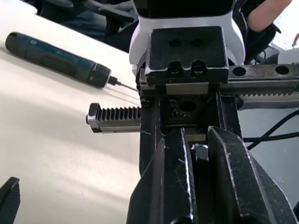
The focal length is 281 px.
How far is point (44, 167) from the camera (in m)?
0.294
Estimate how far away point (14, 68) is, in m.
0.412
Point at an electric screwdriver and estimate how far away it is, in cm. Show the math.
Position in the image: (56, 57)
Edges: (67, 75), (75, 54)
Size in pixels = sqrt((75 - 67)^2 + (75 - 54)^2) = 22 px
Physical size ≈ 3.5 cm
Depth = focal length * physical size / size in pixels = 281 * 3.5 / 22 = 44.7 cm
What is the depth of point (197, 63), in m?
0.119
